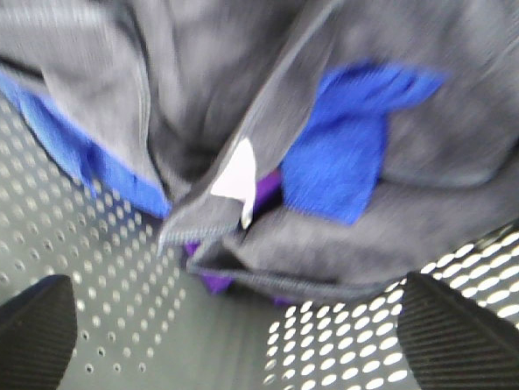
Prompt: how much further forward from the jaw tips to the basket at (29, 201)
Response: Around 9.1 cm to go.

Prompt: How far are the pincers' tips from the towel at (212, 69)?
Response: Estimated at 11.5 cm.

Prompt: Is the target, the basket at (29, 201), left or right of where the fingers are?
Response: That's left.

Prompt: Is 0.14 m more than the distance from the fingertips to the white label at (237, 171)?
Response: yes

